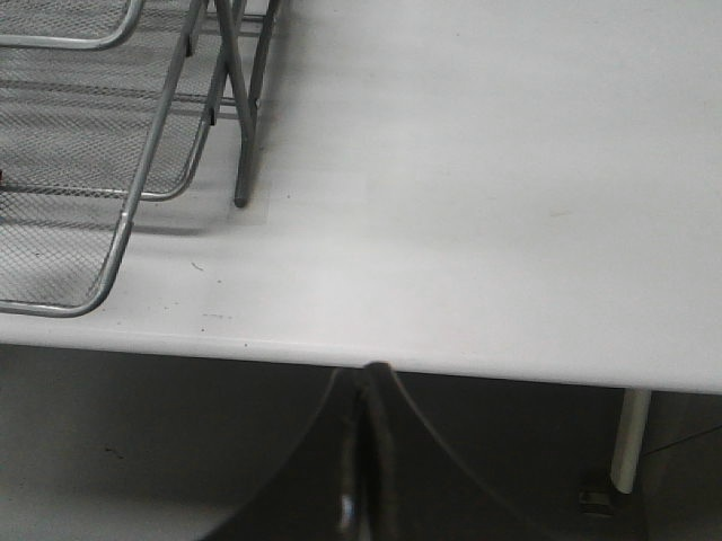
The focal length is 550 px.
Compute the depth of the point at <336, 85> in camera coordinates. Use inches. Approximately 19.2 inches
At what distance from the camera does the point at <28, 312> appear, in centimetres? Approximately 28.7 centimetres
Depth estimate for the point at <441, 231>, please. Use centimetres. Approximately 41.8 centimetres
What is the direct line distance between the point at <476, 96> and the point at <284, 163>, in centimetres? Approximately 17.6 centimetres
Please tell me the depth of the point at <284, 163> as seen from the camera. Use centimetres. Approximately 44.7 centimetres
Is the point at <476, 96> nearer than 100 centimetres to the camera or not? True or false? True
